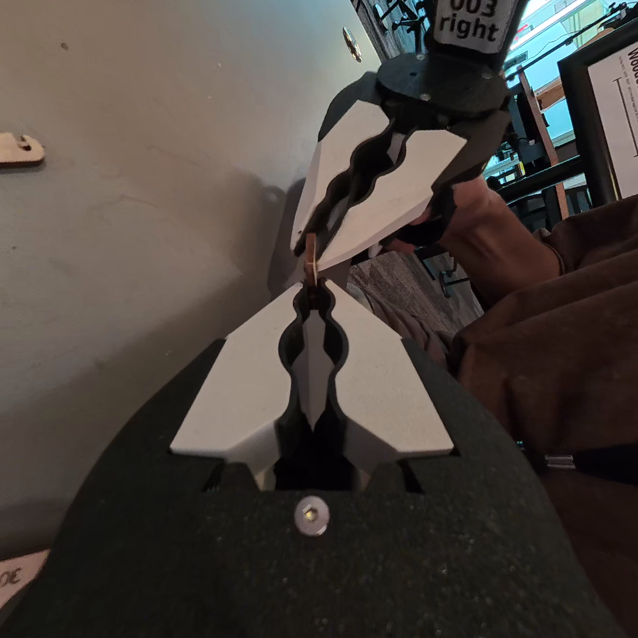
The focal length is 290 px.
I need to know if the surface at (139, 584) is closer than 0.09 meters to the camera. Answer yes or no.
Answer:
yes
Which one is more in the foreground, the table seen at (138, 192) or the wooden strip seen at (3, 152)?
Answer:
the wooden strip
What's the depth of the surface at (186, 306) in this frame?
Answer:
0.117 meters
Need depth of the surface at (331, 75) from the camera.
Answer:
0.259 meters
What's the distance to the surface at (280, 455) from the camera position?
Answer:
0.074 meters
Is the surface at (396, 258) out past 4 meters from the camera? Answer yes or no.
Answer:
no
Camera distance of the surface at (144, 345)?
Answer:
0.102 meters
distance camera the surface at (11, 308)
Answer:
0.079 meters
